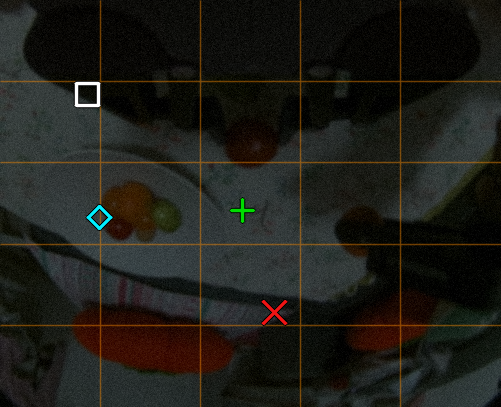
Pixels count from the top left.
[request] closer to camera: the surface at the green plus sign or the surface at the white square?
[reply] the surface at the white square
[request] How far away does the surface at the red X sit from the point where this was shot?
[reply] 0.411m
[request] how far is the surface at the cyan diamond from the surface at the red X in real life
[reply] 0.348m
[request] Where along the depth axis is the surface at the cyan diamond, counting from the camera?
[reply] 0.237m
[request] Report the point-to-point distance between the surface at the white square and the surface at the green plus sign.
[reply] 0.210m
